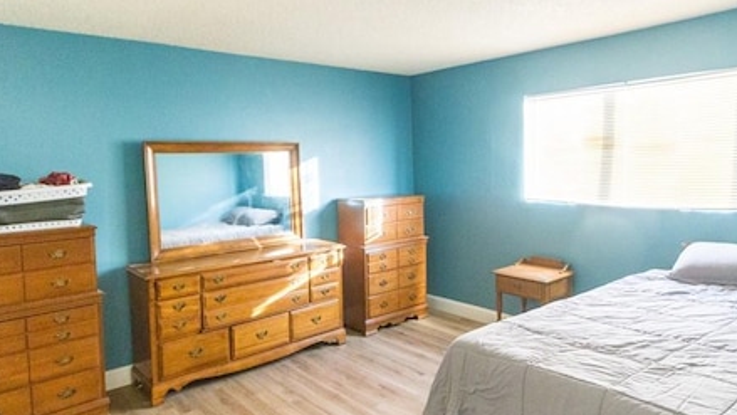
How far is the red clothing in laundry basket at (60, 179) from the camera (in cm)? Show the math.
Opposite edges: (37, 181), (82, 181)
Physical size ≈ 25.8 cm
Size in pixels = 82 - 37 = 45 px
Focal length ≈ 480 px
Depth = focal length × physical size / size in pixels = 480 × 25.8 / 45 = 275.2 cm
